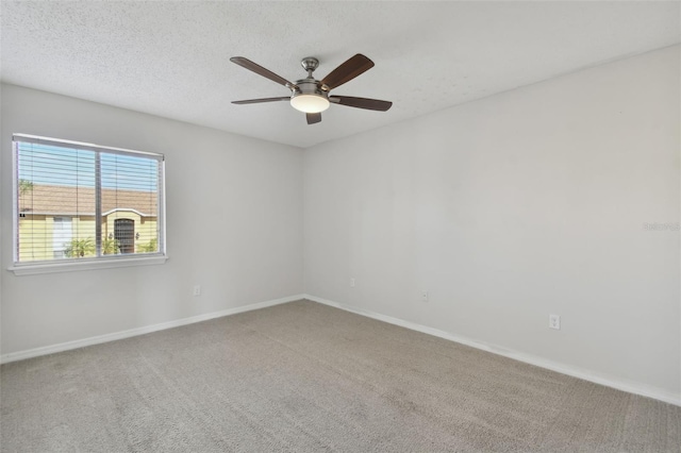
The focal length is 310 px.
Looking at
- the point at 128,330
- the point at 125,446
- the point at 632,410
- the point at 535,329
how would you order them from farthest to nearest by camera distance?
the point at 128,330 > the point at 535,329 > the point at 632,410 > the point at 125,446

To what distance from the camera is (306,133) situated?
420cm

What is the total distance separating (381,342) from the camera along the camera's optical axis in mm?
3219

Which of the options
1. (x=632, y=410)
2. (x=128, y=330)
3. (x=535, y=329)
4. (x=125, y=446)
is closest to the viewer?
(x=125, y=446)

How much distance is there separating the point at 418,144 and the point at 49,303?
4.02 metres

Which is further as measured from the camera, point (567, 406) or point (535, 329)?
point (535, 329)

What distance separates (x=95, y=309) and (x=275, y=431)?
250cm

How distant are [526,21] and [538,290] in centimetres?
207

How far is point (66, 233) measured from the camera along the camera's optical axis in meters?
3.07

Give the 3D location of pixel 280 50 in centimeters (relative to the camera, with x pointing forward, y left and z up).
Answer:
(220, 42, 123)

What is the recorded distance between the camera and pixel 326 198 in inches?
186

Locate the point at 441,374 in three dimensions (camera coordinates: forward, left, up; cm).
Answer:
(255, -82, -120)

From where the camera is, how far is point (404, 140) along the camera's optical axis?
12.1 ft

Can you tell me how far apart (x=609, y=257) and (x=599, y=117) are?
108cm

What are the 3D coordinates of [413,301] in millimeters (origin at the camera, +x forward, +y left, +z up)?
(3654, -848, -873)

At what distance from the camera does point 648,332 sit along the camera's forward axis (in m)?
2.24

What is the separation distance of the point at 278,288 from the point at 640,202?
4118 millimetres

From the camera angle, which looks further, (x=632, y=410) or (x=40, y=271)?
(x=40, y=271)

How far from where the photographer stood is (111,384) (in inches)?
93.8

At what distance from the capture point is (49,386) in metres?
2.34

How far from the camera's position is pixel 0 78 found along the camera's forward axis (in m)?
2.62

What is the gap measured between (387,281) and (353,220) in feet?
3.15

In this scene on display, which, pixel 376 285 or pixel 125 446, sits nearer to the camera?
pixel 125 446
